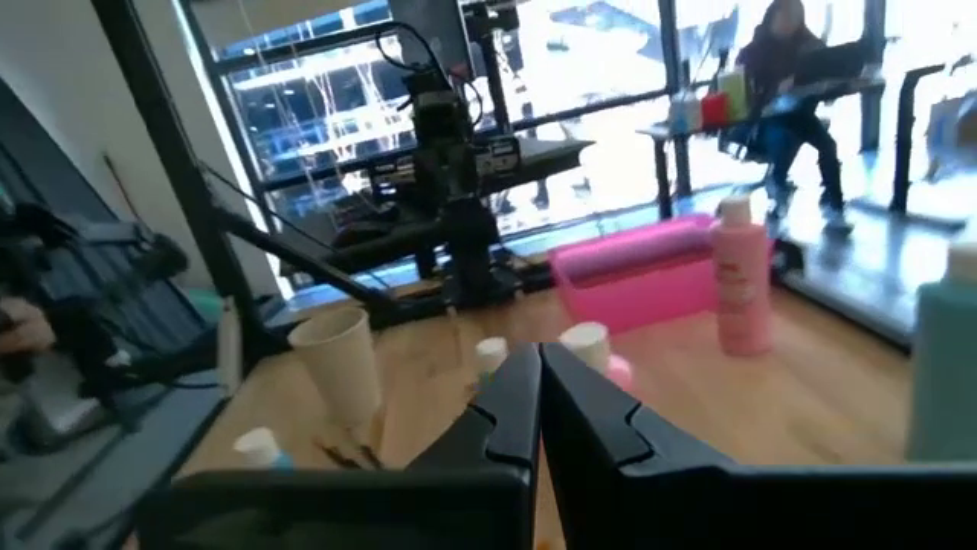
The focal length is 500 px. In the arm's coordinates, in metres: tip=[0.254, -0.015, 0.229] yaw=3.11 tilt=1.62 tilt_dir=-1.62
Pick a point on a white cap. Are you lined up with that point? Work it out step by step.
White cap: at (255, 443)
Spot straight below the gripper: below the image
Error right in the image ≈ -0.224 m
Error up in the image ≈ 0.212 m
Image right, in the arm's axes = (cos(yaw), sin(yaw)) = (cos(3.11), sin(3.11)) = (-1.000, 0.032)
Image up, in the arm's axes = (-sin(yaw), cos(yaw)) = (-0.032, -1.000)
Move = error right × image right + error up × image up = -0.224 × (-1.000, 0.032) + 0.212 × (-0.032, -1.000) = (0.217, -0.219) m
New position = tip + move = (0.254, -0.015) + (0.217, -0.219) = (0.471, -0.234) m
Distance to move = √(0.217² + (-0.219)²) = 0.308 m
Lined up (within 0.02 m)? 0.308 ≥ 0.02, so no
